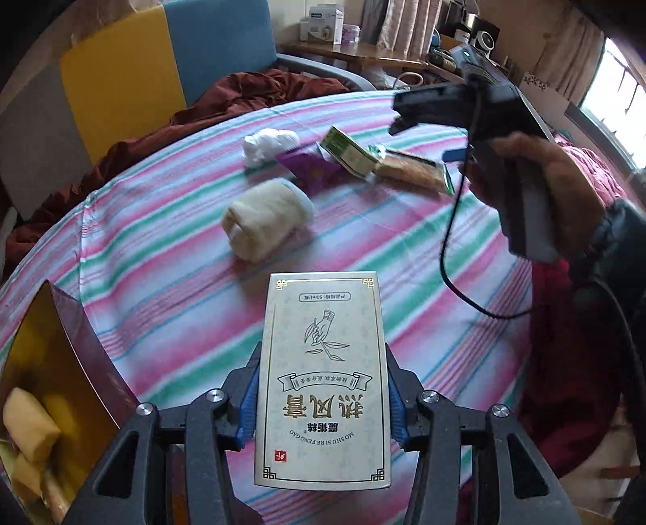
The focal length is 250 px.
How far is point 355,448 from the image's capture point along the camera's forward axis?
74 mm

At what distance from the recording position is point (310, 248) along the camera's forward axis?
21.9 cm

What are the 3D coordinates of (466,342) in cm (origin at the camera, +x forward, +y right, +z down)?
(18.3, 12.6, 5.2)

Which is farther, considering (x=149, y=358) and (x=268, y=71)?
(x=268, y=71)

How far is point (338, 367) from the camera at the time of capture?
9.2 cm

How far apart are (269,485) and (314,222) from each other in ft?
0.698

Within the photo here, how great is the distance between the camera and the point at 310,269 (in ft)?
0.682

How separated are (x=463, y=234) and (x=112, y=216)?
1.405 feet

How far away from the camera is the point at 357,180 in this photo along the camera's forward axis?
0.270m

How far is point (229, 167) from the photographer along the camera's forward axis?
0.270m

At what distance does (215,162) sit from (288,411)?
305 millimetres

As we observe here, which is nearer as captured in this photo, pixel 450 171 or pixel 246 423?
pixel 246 423

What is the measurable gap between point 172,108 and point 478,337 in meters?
0.969

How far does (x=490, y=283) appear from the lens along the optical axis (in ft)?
0.702

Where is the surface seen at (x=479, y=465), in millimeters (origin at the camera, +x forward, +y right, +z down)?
(51, 52, 60)

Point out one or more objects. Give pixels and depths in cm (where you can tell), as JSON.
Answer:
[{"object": "rolled cream cloth", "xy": [267, 218], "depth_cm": 18.4}, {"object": "striped cloth", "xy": [162, 283], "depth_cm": 18.9}, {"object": "gold-lined open box", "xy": [53, 343]}]

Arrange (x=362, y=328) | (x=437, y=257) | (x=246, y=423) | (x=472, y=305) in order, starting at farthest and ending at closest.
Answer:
(x=437, y=257), (x=472, y=305), (x=362, y=328), (x=246, y=423)

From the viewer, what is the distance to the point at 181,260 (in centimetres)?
20.2
